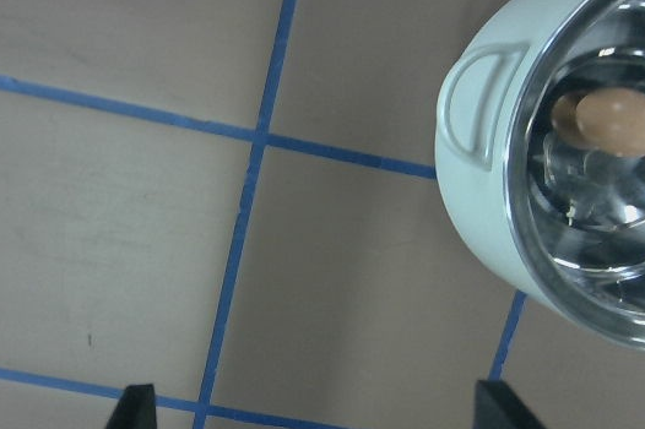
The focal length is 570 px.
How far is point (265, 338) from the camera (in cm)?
47.1
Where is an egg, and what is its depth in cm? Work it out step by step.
Position in the image: (613, 117)
Edge pixels: (614, 87), (614, 155)
Apparent span = 155 − 87 = 68 px
Real span ≈ 4.5 cm
Depth = focal length × real span / apparent span = 570 × 4.5 / 68 = 37.7 cm
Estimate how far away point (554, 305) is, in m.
0.331
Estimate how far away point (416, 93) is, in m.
0.435
